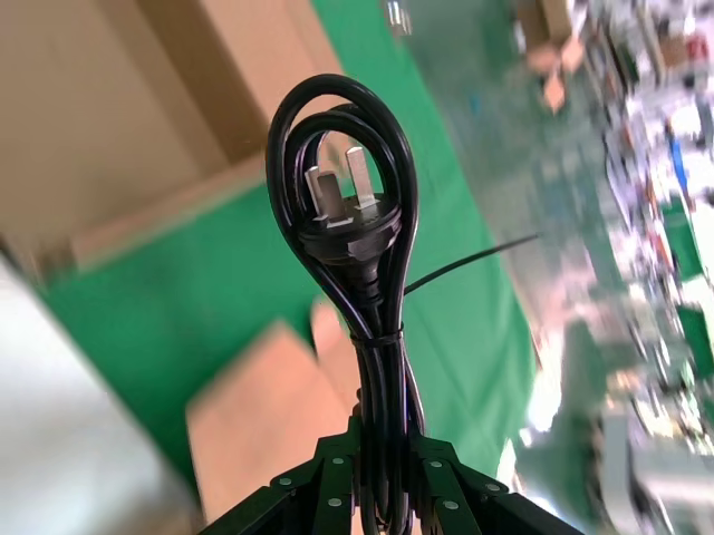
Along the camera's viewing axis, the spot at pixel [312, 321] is 39.2 centimetres out.
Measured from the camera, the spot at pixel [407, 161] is 12.0 centimetres away.
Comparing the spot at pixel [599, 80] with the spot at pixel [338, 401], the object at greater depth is the spot at pixel [599, 80].
